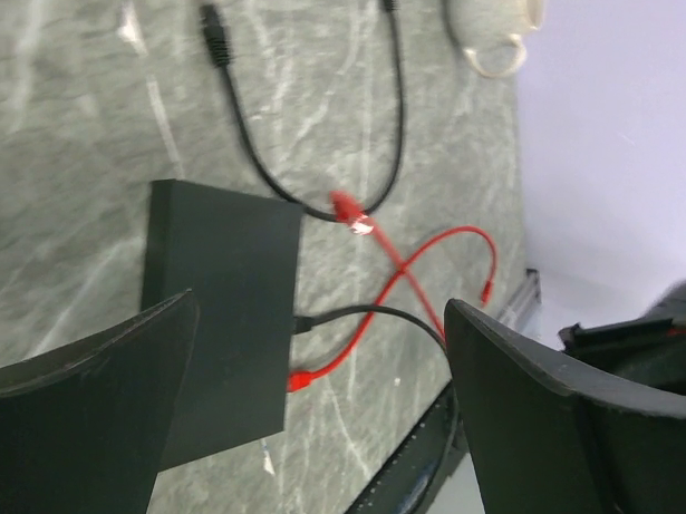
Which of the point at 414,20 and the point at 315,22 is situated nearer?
the point at 315,22

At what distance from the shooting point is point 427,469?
1.741 ft

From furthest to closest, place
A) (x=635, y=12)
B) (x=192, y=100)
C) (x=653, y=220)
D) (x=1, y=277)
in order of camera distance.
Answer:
(x=653, y=220), (x=635, y=12), (x=192, y=100), (x=1, y=277)

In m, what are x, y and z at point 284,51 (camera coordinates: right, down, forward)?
(-0.042, -0.147, 0.311)

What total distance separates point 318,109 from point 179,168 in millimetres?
133

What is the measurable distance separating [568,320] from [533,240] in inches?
6.79

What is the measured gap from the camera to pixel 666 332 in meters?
0.26

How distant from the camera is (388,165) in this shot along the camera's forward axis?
42.1cm

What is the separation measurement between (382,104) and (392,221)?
11.1cm

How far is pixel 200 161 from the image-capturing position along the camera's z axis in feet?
0.87

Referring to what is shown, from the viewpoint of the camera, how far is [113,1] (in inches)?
8.63

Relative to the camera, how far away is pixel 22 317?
199 millimetres

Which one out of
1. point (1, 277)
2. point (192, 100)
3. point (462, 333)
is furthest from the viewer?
point (192, 100)

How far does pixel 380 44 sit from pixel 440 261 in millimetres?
247

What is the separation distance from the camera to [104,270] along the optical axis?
0.23 meters

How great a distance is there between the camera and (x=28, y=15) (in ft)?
0.63

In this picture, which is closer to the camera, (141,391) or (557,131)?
(141,391)

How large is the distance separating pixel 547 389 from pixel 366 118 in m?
0.34

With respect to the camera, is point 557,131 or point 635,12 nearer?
point 635,12

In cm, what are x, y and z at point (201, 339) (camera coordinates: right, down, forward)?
(-8.0, 4.7, 24.6)

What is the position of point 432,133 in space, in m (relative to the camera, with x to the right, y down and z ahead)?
(0.099, -0.137, 0.483)

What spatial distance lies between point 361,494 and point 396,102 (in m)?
0.39

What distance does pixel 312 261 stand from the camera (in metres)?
0.35
